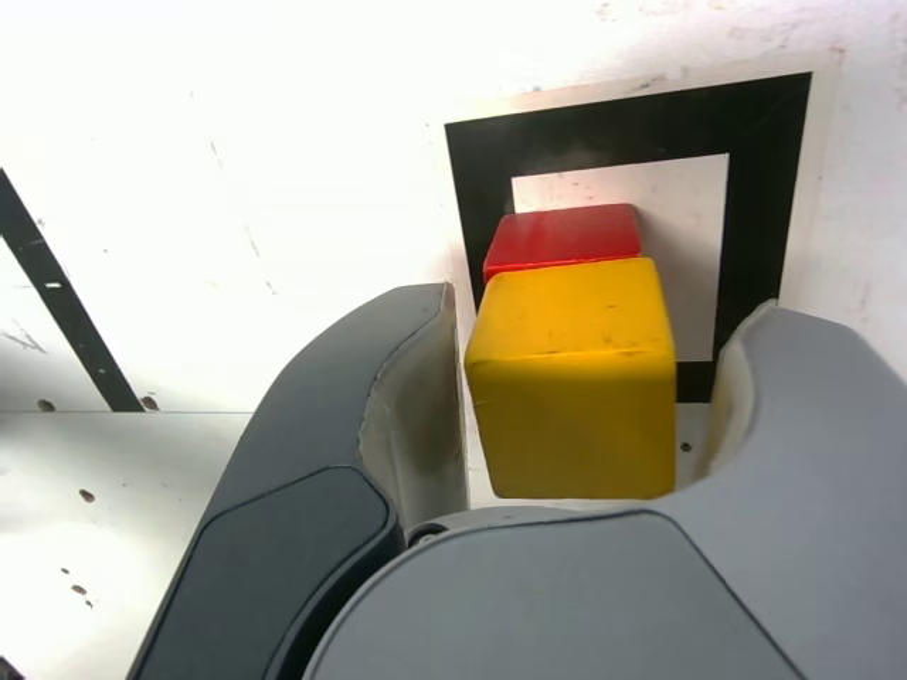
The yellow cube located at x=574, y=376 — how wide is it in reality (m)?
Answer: Something like 0.04 metres.
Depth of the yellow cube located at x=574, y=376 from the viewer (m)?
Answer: The camera is 0.11 metres from the yellow cube located at x=574, y=376.
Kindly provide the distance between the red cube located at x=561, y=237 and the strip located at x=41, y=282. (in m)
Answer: It's about 0.22 metres.
